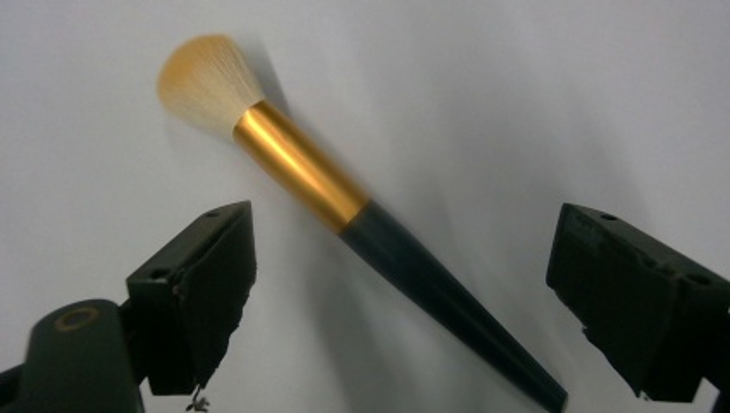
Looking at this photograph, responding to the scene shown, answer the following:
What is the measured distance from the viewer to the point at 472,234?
0.133 metres

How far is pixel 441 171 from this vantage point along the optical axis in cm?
13.5

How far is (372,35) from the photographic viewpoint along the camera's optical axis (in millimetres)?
138

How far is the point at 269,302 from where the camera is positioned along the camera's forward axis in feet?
0.424

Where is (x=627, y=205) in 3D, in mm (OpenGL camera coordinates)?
(97, 0, -136)

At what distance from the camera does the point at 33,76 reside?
0.132m

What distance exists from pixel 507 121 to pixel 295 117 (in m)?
0.077

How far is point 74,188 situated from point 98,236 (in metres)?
0.019

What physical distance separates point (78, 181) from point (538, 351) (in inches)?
6.78

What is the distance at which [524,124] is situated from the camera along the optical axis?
0.451ft

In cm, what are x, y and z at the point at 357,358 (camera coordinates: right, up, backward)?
(-0.2, -5.3, -12.9)

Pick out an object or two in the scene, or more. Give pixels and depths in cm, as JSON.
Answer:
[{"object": "makeup brush", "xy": [345, 207], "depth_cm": 11.8}]

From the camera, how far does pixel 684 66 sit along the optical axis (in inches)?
5.57

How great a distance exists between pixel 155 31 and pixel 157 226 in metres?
0.071

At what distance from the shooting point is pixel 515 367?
4.83 inches
